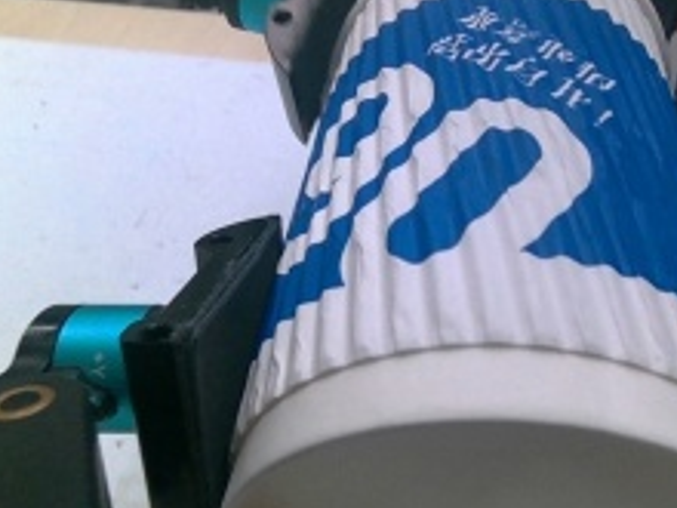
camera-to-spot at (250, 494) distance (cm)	7.3
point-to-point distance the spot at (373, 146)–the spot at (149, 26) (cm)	50.7
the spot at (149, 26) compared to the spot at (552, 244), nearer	spot at (552, 244)
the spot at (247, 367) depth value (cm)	8.8
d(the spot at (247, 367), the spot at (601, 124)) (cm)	5.5
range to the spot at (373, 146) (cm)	8.6
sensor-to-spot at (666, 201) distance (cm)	7.7
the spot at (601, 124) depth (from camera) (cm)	8.2
